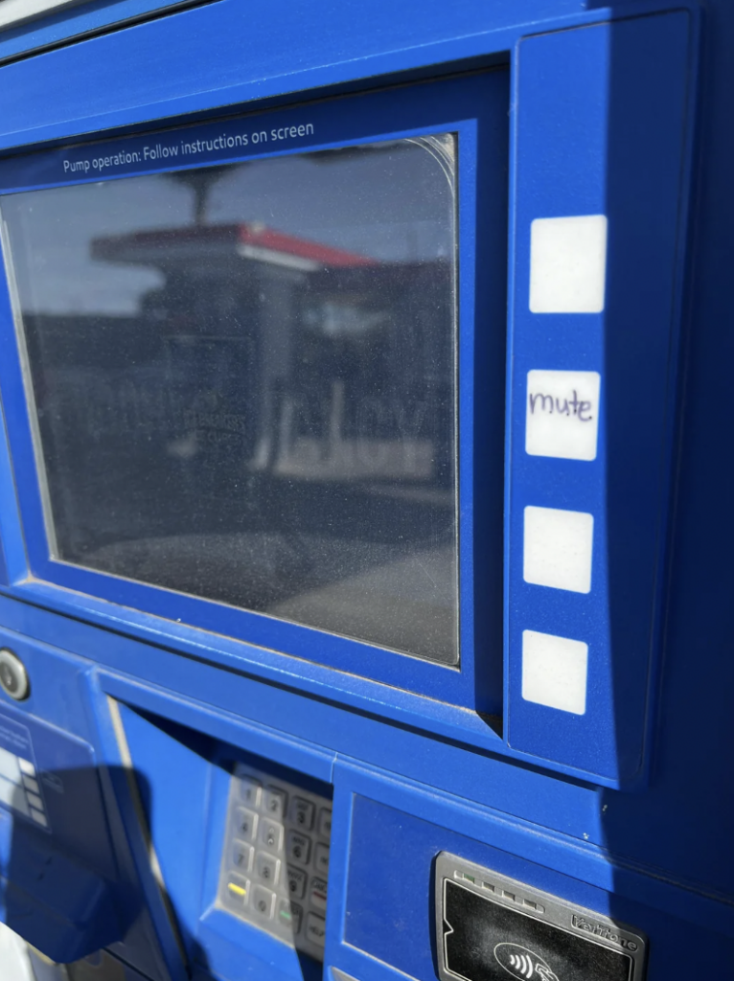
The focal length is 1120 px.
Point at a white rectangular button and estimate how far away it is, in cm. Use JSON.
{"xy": [568, 263], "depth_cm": 34.4}
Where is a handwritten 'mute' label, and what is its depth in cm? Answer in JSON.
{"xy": [562, 414], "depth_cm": 35.4}
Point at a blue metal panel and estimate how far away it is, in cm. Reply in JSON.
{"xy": [630, 353], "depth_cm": 33.9}
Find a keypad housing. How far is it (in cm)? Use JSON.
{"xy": [277, 857], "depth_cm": 56.5}
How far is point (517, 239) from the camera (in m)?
0.349
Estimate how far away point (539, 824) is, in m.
0.394
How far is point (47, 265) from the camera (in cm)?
52.1
